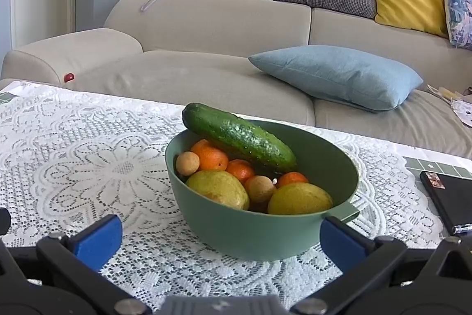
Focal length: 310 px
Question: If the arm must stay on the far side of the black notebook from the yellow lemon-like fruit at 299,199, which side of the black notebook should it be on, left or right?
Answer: Right.

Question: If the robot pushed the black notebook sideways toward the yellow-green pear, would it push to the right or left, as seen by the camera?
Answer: Left.

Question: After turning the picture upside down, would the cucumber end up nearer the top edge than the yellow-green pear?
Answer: No.

